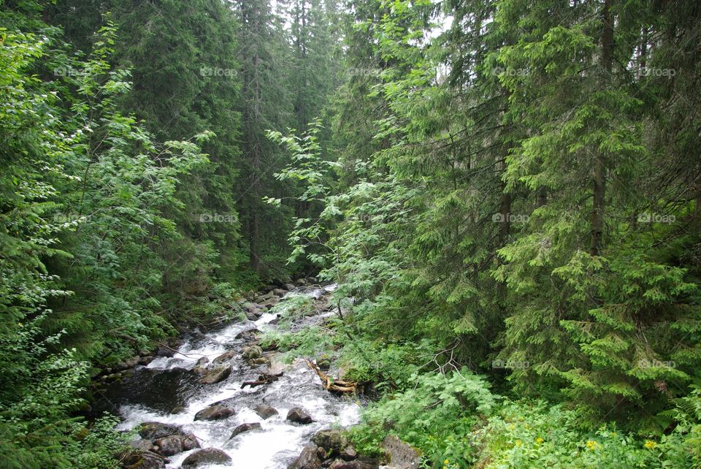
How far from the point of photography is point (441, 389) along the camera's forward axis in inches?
277

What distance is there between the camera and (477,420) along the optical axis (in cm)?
620

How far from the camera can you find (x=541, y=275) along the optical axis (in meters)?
5.82

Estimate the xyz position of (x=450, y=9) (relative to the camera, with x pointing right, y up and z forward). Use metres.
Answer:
(2.01, 4.52, 7.69)

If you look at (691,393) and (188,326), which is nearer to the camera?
(691,393)

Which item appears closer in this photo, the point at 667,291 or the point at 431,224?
the point at 667,291

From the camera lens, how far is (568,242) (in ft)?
17.2

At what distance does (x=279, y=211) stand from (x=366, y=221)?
47.4 ft

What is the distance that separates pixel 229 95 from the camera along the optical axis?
1989 cm

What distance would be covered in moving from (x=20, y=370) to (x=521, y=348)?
7.69 metres

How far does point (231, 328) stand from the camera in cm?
1588

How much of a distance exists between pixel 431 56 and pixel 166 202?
290 inches

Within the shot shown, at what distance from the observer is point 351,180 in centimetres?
1475

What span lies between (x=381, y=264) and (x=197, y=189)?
10006 mm

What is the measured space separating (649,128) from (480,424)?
5.35 meters

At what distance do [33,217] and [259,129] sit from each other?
18.6 metres

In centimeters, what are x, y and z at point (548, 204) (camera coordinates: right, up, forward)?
(294, 45, 566)

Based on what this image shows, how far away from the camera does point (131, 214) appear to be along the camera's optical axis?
8945 mm

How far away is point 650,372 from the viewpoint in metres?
4.12

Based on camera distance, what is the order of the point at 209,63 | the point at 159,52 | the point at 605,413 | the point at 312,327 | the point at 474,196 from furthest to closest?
the point at 209,63
the point at 159,52
the point at 312,327
the point at 474,196
the point at 605,413

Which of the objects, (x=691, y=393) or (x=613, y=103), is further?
(x=613, y=103)

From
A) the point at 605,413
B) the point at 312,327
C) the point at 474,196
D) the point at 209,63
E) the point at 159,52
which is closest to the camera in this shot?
the point at 605,413

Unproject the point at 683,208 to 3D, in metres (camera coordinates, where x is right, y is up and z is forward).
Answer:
(5.43, 0.42, 6.22)
